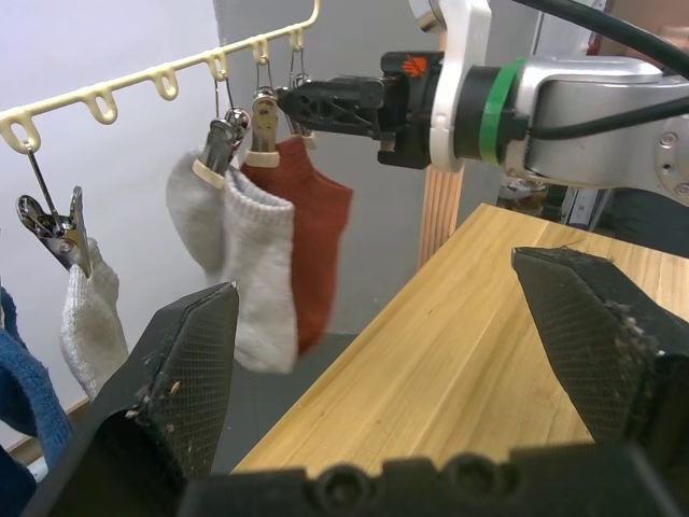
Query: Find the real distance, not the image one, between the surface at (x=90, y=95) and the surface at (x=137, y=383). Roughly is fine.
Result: 0.17 m
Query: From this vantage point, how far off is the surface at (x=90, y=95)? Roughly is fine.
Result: 0.19 m
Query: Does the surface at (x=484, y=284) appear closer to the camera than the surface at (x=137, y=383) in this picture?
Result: nope
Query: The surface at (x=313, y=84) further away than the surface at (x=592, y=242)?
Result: nope
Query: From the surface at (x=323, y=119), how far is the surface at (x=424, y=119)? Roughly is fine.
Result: 0.05 m
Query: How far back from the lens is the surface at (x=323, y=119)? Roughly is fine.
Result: 0.23 m
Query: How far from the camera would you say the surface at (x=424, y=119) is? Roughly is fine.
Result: 0.22 m
